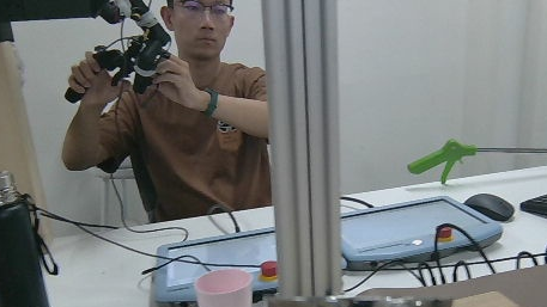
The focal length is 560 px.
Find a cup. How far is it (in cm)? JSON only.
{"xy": [223, 290], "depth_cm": 77.0}
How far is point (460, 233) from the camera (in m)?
0.999
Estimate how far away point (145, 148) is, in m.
1.575
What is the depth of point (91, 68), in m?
1.186
